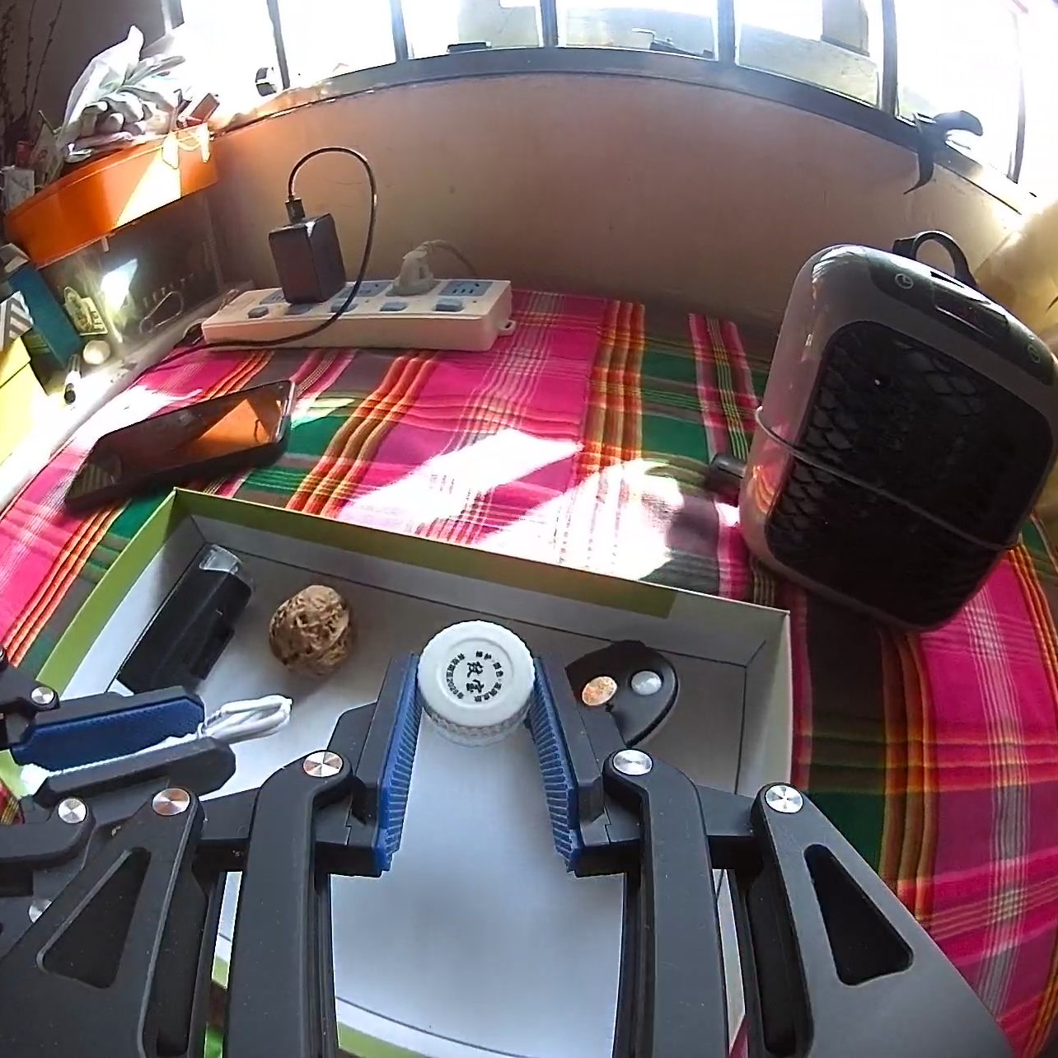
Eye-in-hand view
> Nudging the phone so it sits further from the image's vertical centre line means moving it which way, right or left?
left
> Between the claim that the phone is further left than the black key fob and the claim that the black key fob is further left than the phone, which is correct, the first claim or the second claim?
the first claim
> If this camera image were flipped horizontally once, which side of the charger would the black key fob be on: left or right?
left
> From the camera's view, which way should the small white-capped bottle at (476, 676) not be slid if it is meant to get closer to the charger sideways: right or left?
right
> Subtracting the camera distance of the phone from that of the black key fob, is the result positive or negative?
negative
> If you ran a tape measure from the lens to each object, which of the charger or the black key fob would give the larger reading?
the charger
